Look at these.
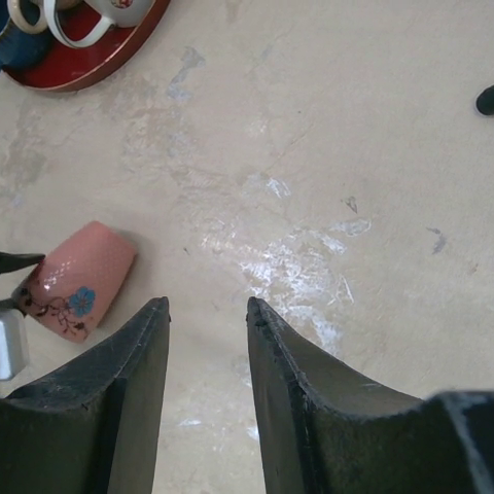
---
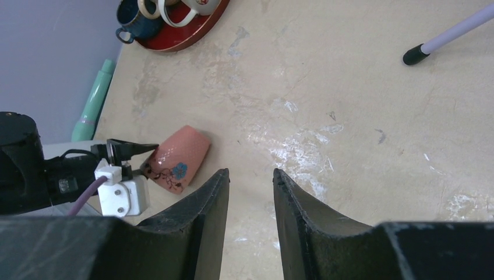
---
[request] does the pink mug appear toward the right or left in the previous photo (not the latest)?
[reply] left
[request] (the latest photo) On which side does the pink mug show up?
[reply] left
